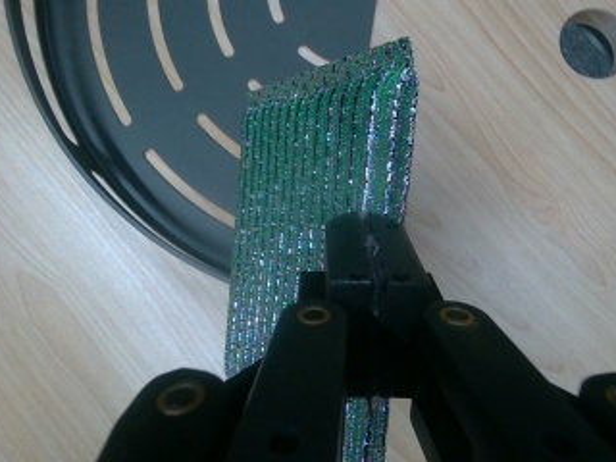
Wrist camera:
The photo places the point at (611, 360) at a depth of 0.261m.
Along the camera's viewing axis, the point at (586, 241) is 0.267m out.
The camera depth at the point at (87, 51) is 0.276m.
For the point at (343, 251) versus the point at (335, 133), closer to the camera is the point at (343, 251).
